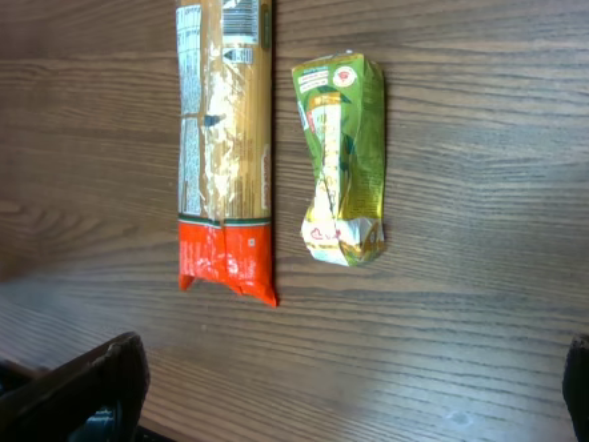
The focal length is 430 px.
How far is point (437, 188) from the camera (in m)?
0.298
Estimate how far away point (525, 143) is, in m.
0.274
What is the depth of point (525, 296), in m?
0.280
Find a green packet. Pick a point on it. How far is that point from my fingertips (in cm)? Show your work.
Where the fingertips would meet: pixel (352, 359), depth ≈ 9.5 cm
Green packet: pixel (337, 80), depth ≈ 27.5 cm
Forward = object depth - fingertip depth = 27.5 - 9.5 = 18.0 cm
Right of the fingertips ≈ -1.0 cm
Down from the fingertips ≈ -11.1 cm
Total distance = sqrt(forward^2 + right^2 + down^2) = sqrt(18.0^2 + (-1.0)^2 + (-11.1)^2) = 21.2 cm
